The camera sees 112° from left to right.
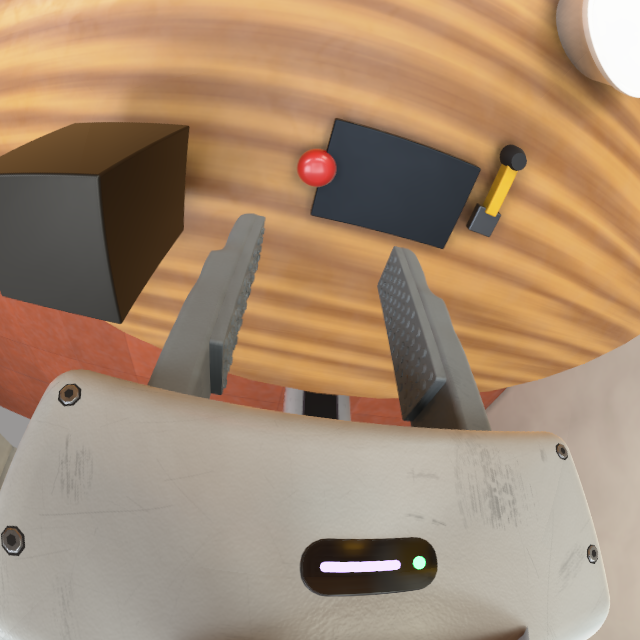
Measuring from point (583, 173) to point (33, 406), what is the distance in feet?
12.361

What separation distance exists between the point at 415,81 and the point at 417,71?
0.033 feet

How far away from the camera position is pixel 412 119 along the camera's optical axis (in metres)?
0.255

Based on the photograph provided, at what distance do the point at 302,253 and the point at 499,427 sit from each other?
2.008m

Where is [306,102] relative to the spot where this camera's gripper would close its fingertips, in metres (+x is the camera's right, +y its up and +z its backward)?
(-0.014, 0.159, -0.105)

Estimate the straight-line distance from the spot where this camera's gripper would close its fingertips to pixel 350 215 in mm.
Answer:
186

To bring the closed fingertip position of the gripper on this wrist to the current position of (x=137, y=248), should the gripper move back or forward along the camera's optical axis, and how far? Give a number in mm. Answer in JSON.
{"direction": "forward", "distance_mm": 45}

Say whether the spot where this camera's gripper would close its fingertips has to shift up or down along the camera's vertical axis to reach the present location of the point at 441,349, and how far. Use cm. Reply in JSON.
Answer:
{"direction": "down", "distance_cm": 4.3}

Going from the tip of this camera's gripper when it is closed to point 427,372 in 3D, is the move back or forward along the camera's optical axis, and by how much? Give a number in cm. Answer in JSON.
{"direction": "back", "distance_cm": 5.7}

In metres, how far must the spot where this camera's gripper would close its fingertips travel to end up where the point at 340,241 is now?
0.211

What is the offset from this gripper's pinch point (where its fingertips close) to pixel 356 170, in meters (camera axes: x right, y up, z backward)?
(0.032, 0.104, -0.139)

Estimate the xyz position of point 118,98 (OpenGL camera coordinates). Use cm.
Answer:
(-19.8, 21.8, -22.7)

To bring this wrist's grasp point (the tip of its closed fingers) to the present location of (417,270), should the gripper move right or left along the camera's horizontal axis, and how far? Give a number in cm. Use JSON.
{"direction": "right", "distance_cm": 3.5}

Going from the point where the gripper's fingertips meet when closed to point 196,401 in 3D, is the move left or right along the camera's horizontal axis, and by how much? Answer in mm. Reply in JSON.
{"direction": "left", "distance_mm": 21}

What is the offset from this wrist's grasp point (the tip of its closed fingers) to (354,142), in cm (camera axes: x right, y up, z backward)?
(2.9, 12.4, -12.0)

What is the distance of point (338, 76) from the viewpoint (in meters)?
0.230

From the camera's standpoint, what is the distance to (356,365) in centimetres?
48.5

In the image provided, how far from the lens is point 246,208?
1.047 ft

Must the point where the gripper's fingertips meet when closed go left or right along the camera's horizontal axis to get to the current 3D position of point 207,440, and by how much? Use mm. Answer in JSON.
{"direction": "left", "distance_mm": 18}

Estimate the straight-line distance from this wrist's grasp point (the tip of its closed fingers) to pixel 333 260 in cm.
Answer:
22.3
